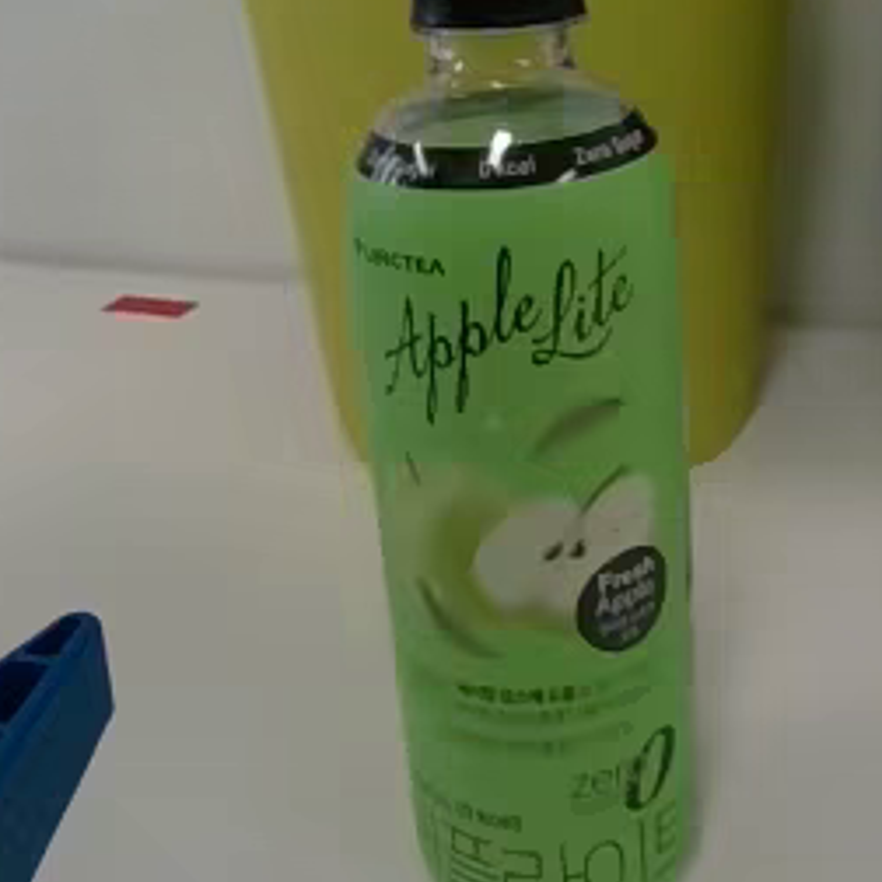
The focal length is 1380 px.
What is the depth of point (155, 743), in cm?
34.7
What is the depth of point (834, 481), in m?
0.458
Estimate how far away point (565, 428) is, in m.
0.242
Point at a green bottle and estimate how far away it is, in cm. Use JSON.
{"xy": [512, 257], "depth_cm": 23.1}
